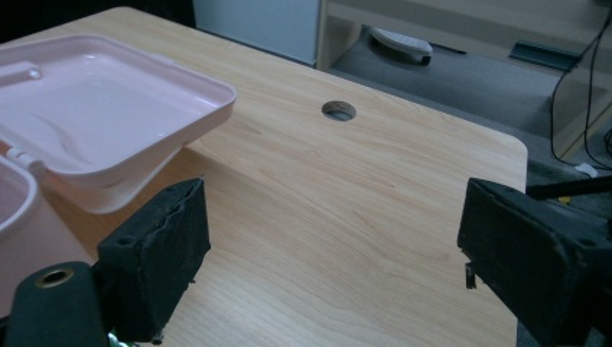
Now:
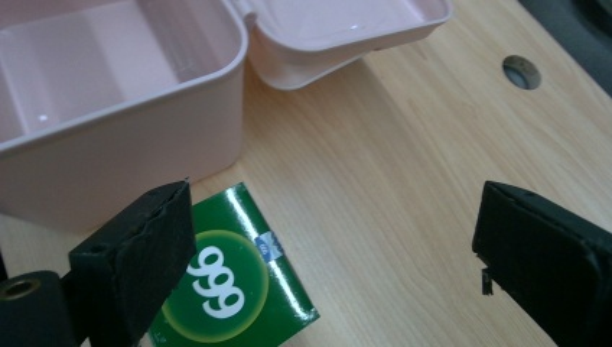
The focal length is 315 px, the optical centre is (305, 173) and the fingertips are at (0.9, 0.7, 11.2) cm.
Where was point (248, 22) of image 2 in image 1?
[35, 170]
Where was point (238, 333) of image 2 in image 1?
out of view
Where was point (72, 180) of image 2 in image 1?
out of view
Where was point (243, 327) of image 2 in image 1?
out of view
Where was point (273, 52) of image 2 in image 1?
[82, 184]
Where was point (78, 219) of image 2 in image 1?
out of view
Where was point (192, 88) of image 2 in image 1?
out of view
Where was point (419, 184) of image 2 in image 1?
[297, 230]
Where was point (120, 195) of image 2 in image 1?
out of view
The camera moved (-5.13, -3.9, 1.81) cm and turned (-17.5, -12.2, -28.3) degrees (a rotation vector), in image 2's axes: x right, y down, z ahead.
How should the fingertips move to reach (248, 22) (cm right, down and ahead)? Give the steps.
In image 1: (35, 170)
Lens distortion: small
With the camera's turn undone = (35, 170) rotated by (17.5, 12.2, 28.3) degrees = (165, -29)
Shift in x = 165 - 248 = -83 px
Pixels from centre = 165 - 305 = -140 px
Depth = (focal length * move right - pixels from centre * move ahead) / shift = (315 * (-5.13) - (-140) * 1.81) / (-83) = (-1615.95 - (-253.4)) / (-83) = -1362.55 / (-83) = 16.4 cm
Right of the camera = (x - centre x) * depth / focal length = (248 - 305) * 16.4 / 315 = -3.0 cm
Down from the camera = (y - centre y) * depth / focal length = (22 - 173) * 16.4 / 315 = -7.9 cm
From the fingertips = (right, down, depth) - fingertips = (-3.0, -7.9, 16.4) - (0.9, 0.7, 11.2) = (-3.9, -8.6, 5.2) cm
Would the fingertips close on that exact spot? no
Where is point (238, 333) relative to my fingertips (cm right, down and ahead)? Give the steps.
In image 1: out of view, so can't triangulate
Depth ~ 15.3 cm
Right of the camera = (x - centre x) * depth / focal length = (238 - 305) * 15.3 / 315 = -3.3 cm
Down from the camera = (y - centre y) * depth / focal length = (333 - 173) * 15.3 / 315 = 7.8 cm
From the fingertips = (right, down, depth) - fingertips = (-3.3, 7.8, 15.3) - (0.9, 0.7, 11.2) = (-4.2, 7.1, 4.1) cm
Would the fingertips close on that exact spot? no
